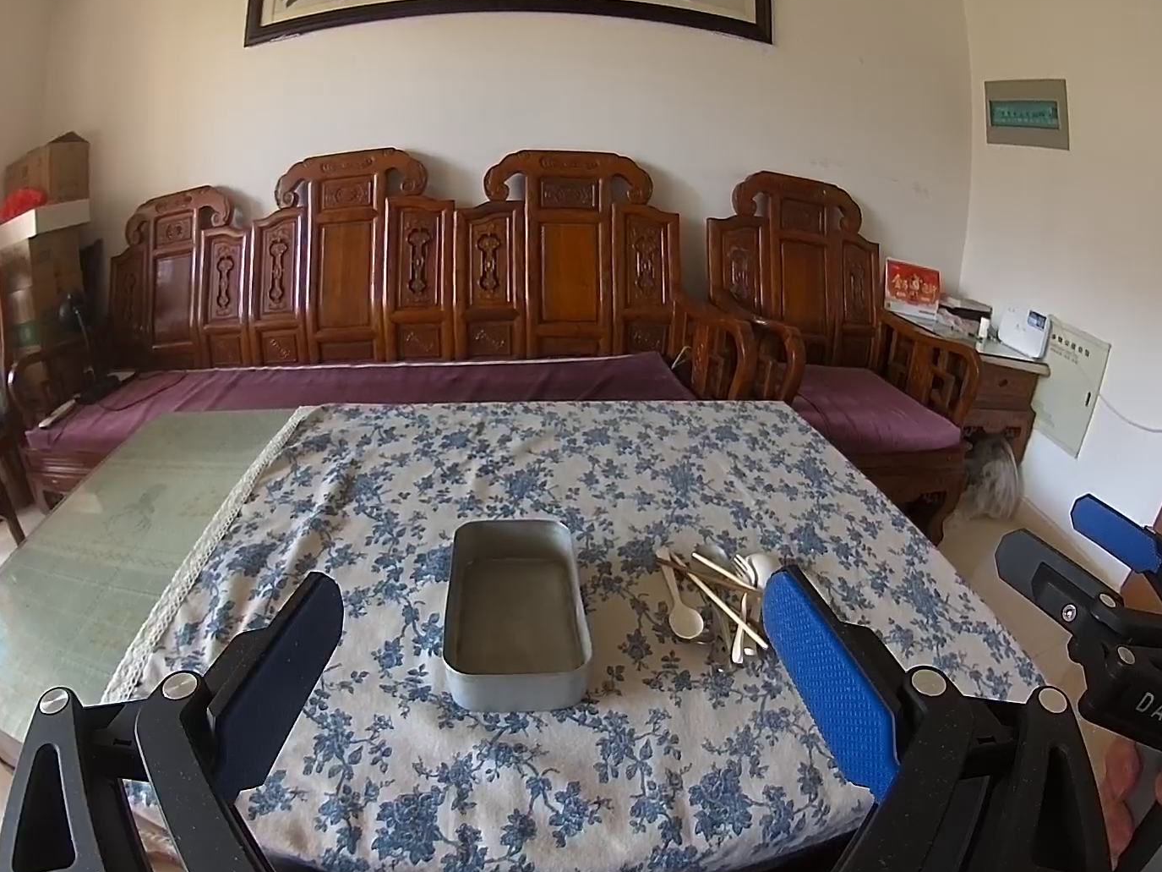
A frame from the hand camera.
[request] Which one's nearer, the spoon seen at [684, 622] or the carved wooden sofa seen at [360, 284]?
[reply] spoon
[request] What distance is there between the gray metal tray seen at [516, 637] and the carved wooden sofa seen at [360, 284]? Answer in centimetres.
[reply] 136.4
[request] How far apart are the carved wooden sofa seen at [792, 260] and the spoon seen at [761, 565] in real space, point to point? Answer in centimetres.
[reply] 140.2
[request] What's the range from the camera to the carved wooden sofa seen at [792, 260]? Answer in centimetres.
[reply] 158.2
